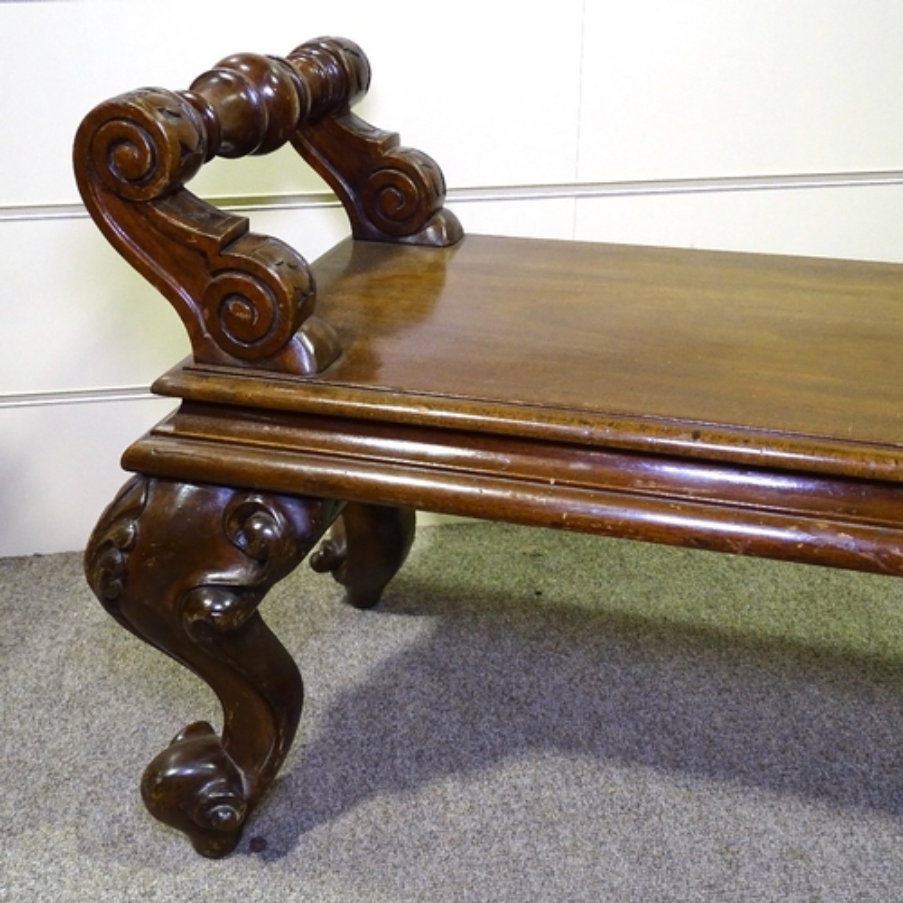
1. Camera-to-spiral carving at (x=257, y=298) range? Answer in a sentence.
The spiral carving at (x=257, y=298) sits about 1.41m away.
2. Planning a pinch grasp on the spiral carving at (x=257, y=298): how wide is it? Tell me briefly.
0.10m
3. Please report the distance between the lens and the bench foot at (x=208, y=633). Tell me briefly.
1.47m or so.
